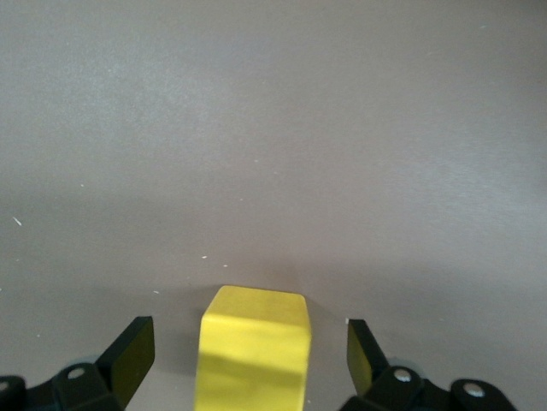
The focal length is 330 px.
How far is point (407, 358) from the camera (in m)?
0.194
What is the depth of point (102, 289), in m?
0.193
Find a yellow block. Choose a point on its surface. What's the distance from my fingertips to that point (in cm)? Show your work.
Where the fingertips would meet: at (253, 327), depth ≈ 16.4 cm
Yellow block: at (255, 350), depth ≈ 14.3 cm
Ahead = object depth - fingertip depth = 14.3 - 16.4 = -2.1 cm
Right of the fingertips ≈ 0.2 cm
Down from the fingertips ≈ 0.3 cm
Distance = √(ahead² + right² + down²) = √((-2.1)² + 0.2² + 0.3²) = 2.1 cm
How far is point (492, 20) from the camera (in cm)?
18.4
